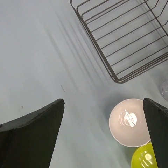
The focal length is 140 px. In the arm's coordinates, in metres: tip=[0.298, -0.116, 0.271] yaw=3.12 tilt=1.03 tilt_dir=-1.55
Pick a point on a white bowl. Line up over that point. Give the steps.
White bowl: at (129, 122)
Going straight down, the gripper lands at: (110, 103)
Gap right in the image ≈ 0.050 m
Gap up in the image ≈ -0.050 m
Image right, in the arm's axes = (cos(yaw), sin(yaw)) = (cos(3.12), sin(3.12)) = (-1.000, 0.022)
Image up, in the arm's axes = (-sin(yaw), cos(yaw)) = (-0.022, -1.000)
Move = gap right · image right + gap up · image up = 0.050 · (-1.000, 0.022) + (-0.050) · (-0.022, -1.000) = (-0.049, 0.051) m
Goal = tip + move = (0.298, -0.116) + (-0.049, 0.051) = (0.249, -0.065) m
Distance to move = √((-0.049)² + 0.051²) = 0.071 m
Lined up before the move (within 0.02 m)? 0.071 ≥ 0.02, so no
